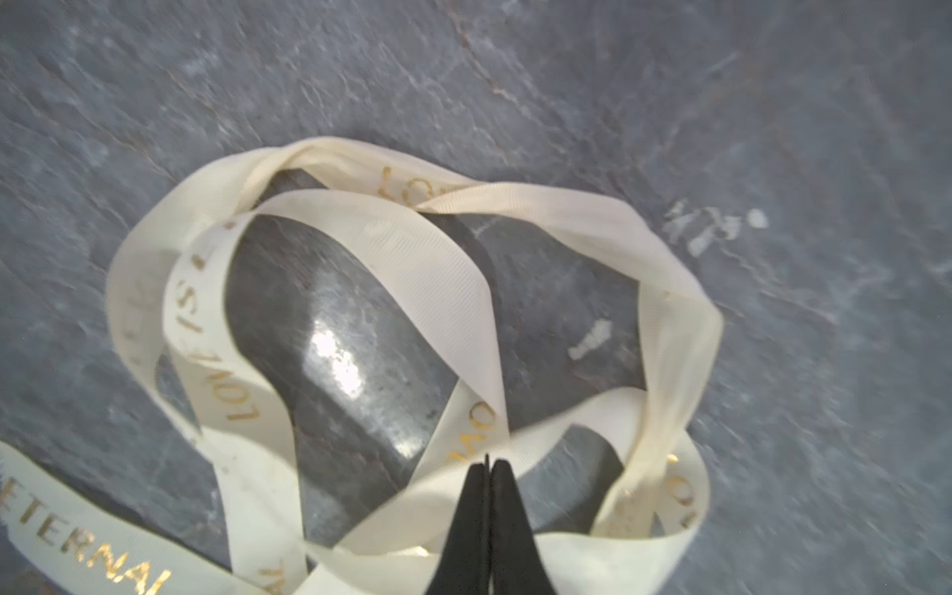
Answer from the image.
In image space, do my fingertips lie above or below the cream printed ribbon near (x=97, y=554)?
above
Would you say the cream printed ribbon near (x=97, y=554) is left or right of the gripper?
left
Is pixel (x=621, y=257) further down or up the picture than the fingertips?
up
